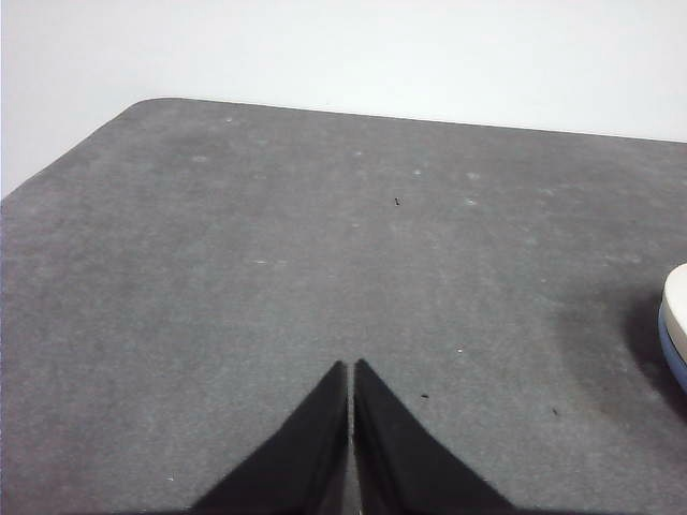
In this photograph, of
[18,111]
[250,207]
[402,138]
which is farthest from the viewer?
[18,111]

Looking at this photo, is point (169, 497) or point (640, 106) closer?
point (169, 497)

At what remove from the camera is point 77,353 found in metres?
0.273

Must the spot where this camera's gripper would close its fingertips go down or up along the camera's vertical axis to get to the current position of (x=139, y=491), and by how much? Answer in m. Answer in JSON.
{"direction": "down", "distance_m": 0.071}

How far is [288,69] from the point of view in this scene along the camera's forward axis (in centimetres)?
66.3

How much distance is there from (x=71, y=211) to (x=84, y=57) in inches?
14.29

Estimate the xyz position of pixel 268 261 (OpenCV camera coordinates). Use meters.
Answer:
(-0.063, 0.002, 0.368)

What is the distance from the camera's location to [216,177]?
48.3 centimetres

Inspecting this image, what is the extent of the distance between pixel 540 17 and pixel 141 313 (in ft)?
1.994

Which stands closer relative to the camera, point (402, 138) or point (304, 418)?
point (304, 418)

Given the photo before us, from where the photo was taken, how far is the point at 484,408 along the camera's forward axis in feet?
0.876

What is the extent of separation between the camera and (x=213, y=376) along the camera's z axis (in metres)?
0.268

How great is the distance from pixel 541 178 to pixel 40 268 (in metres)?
0.495

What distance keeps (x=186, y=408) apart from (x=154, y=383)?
0.083ft

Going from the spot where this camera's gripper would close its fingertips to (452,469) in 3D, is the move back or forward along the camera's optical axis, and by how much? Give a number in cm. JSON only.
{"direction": "back", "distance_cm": 4.8}

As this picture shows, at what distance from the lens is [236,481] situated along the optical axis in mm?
73

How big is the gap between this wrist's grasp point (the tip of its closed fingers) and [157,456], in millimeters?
150

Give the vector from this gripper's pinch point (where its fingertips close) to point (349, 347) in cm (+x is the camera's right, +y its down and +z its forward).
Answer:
(-0.2, 2.5, 17.4)

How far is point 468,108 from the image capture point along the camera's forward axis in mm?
694

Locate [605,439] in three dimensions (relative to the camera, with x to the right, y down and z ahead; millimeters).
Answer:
(133, 95, 256)

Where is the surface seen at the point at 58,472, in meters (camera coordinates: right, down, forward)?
(-0.129, 0.094, 0.214)

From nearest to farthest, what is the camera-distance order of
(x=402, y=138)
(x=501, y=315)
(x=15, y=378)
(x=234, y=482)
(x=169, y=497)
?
1. (x=234, y=482)
2. (x=169, y=497)
3. (x=15, y=378)
4. (x=501, y=315)
5. (x=402, y=138)

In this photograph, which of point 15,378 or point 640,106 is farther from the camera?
point 640,106

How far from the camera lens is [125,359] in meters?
0.272

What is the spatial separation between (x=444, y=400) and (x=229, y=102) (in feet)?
1.858

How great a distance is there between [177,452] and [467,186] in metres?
0.396

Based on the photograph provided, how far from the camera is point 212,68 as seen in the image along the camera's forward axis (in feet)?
2.172
